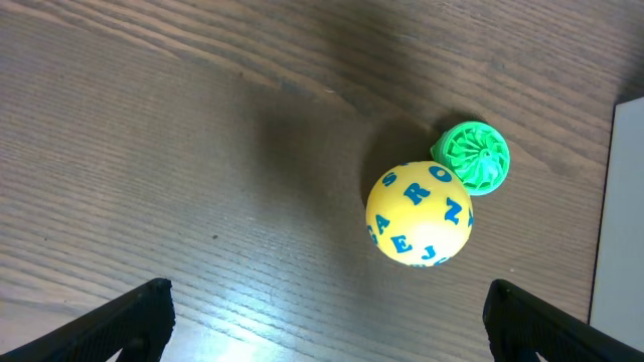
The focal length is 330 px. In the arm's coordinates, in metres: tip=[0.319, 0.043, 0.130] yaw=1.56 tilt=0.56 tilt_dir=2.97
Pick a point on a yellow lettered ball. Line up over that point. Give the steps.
Yellow lettered ball: at (419, 202)
Where the gripper would land: (302, 247)
Error right in the picture ~ 0.062 m
Error up in the picture ~ 0.032 m
Picture right, in the arm's axes = (cos(yaw), sin(yaw)) = (cos(1.56), sin(1.56)) = (0.011, 1.000)
Picture up, in the arm's axes = (-sin(yaw), cos(yaw)) = (-1.000, 0.011)
Move = error right * picture right + error up * picture up = 0.062 * (0.011, 1.000) + 0.032 * (-1.000, 0.011) = (-0.031, 0.062) m
Target = tip + move = (0.319, 0.043) + (-0.031, 0.062) = (0.288, 0.105) m
Length of the move = sqrt((-0.031)**2 + 0.062**2) = 0.069 m
Already lined up (within 0.02 m)? 0.069 >= 0.02, so no
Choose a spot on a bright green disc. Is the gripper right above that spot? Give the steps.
Bright green disc: at (470, 150)
Where the gripper would land: (302, 247)
Error right in the picture ~ 0.111 m
Error up in the picture ~ 0.068 m
Picture right, in the arm's axes = (cos(yaw), sin(yaw)) = (cos(1.56), sin(1.56)) = (0.011, 1.000)
Picture up, in the arm's axes = (-sin(yaw), cos(yaw)) = (-1.000, 0.011)
Move = error right * picture right + error up * picture up = 0.111 * (0.011, 1.000) + 0.068 * (-1.000, 0.011) = (-0.067, 0.112) m
Target = tip + move = (0.319, 0.043) + (-0.067, 0.112) = (0.252, 0.155) m
Length of the move = sqrt((-0.067)**2 + 0.112**2) = 0.131 m
Lined up (within 0.02 m)? 0.131 >= 0.02, so no
